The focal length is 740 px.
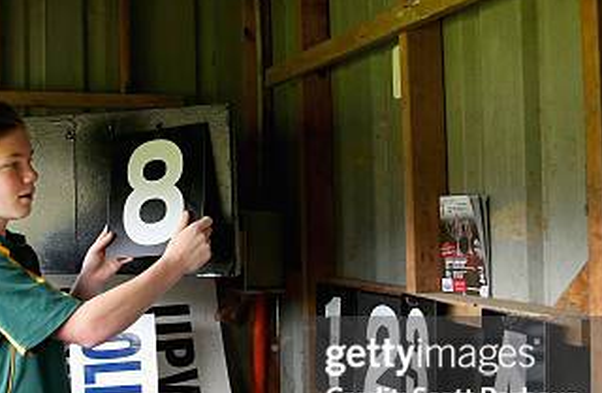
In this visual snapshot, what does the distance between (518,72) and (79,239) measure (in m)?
1.69

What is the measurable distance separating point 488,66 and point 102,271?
128 centimetres

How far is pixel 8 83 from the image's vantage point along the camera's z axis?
317 cm

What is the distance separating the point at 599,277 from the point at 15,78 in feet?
8.35

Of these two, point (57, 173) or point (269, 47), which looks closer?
point (57, 173)

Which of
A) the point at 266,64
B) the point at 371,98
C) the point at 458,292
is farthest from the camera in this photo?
the point at 266,64

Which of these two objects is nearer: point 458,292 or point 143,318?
point 458,292

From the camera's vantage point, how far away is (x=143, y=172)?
2.70 m

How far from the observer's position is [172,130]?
8.93ft

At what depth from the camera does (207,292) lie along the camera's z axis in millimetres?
3272

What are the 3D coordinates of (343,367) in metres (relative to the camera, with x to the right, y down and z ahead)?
(0.15, 0.63, 2.74)

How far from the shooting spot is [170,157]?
2679 mm

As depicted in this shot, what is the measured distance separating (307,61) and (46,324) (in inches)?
66.1

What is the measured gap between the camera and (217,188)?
8.67 feet

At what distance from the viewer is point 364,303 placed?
2.55m

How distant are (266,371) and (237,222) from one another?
3.05ft

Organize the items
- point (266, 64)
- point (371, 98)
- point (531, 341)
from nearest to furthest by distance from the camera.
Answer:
point (531, 341) → point (371, 98) → point (266, 64)

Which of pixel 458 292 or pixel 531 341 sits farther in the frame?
pixel 458 292

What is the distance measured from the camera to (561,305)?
1767 mm

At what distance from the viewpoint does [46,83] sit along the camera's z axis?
3224 mm

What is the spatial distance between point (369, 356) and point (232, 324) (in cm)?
100

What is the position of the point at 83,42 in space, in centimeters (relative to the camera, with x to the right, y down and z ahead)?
(-99, -70, 331)

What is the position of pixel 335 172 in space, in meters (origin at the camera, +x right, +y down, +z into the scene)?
(0.13, -0.09, 2.90)
